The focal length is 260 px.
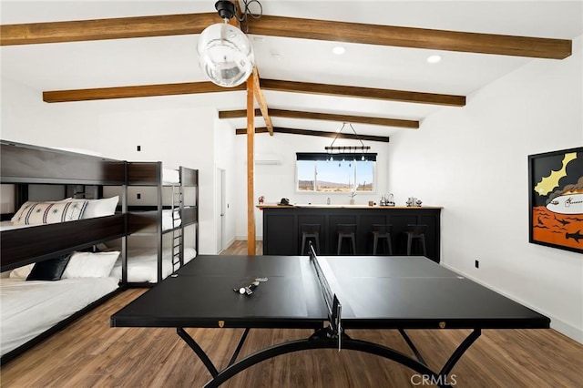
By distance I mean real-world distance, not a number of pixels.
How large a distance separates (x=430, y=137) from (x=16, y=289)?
648cm

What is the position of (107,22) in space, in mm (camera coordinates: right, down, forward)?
(-1794, -1678, 2494)

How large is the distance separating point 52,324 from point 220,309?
231cm

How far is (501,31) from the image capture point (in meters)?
2.40

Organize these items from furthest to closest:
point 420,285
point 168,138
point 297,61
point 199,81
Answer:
point 168,138, point 199,81, point 297,61, point 420,285

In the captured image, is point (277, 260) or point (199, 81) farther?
point (199, 81)

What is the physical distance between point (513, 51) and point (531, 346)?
2.78m

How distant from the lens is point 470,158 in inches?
153

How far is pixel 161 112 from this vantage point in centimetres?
502

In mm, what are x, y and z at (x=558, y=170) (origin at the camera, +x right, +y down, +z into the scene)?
(2713, -236, 2590)

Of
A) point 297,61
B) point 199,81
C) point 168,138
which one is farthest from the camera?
point 168,138

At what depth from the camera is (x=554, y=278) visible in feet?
8.66

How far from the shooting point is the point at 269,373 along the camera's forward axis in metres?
1.97

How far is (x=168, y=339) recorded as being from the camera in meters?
2.45

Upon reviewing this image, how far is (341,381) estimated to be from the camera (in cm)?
189

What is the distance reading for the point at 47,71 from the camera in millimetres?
3404

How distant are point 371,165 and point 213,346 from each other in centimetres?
628

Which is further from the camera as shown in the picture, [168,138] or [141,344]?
[168,138]

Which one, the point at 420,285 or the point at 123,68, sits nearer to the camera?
the point at 420,285

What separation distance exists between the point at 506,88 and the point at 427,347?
3.26 metres

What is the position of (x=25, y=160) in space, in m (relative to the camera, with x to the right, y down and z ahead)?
(-2.22, -0.28, 2.14)

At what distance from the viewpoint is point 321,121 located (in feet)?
20.7

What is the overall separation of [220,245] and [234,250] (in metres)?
0.34
